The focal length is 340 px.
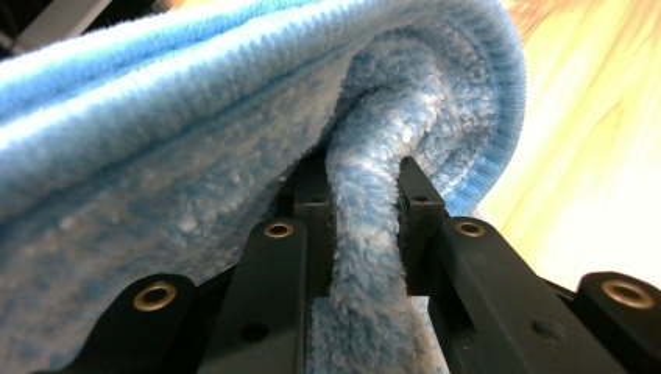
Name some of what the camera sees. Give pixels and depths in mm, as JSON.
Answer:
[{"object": "cloth", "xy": [158, 117], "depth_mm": 56}]

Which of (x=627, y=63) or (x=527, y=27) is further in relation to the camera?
(x=527, y=27)

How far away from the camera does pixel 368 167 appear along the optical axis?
9.2 centimetres

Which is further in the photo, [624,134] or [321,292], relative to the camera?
[624,134]

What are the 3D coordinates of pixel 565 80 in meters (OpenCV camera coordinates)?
(0.141, -0.065, 0.202)

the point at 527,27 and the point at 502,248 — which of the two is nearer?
the point at 502,248

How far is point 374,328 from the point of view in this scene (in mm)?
79

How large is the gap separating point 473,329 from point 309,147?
0.059m

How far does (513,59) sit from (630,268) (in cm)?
12.3

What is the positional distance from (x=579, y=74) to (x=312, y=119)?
19.8 centimetres

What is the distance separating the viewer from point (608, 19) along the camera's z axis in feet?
0.686

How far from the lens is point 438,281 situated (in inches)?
3.08

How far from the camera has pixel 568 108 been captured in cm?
19.4

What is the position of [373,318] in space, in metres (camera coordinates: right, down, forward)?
(0.010, 0.031, 0.079)

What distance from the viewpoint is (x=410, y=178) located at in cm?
9.1

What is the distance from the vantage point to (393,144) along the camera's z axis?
0.096 m

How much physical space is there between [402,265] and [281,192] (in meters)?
0.038

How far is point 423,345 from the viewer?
0.079 metres
